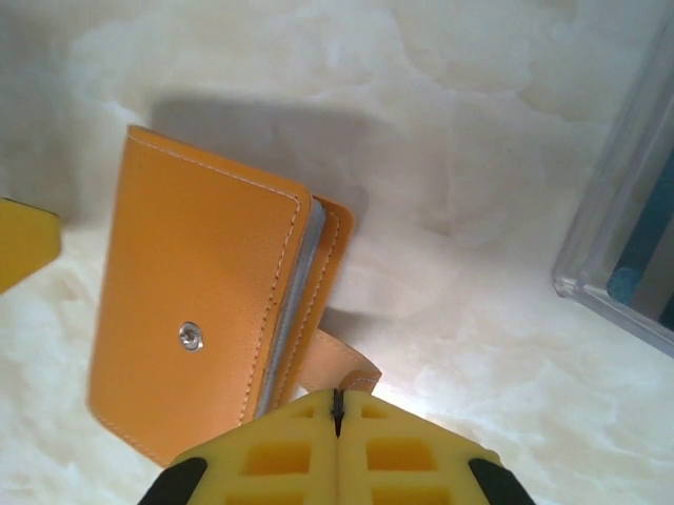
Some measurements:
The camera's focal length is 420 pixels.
depth from camera for point x=541, y=476
Give it in metres. A rough figure will do. Number only.
Answer: 0.14
Is the strap located at x=339, y=370 less than 0.056 m from the camera?
Answer: No.
Is it more than 0.071 m from the camera to point x=353, y=77?
Answer: Yes.
So how far is point x=353, y=77 from the strap located at x=339, y=370? Give it in metres. A rough figure will do. Number only.
Answer: 0.09
does point x=554, y=412 sit further than 0.3 m away from the lens
Answer: No.
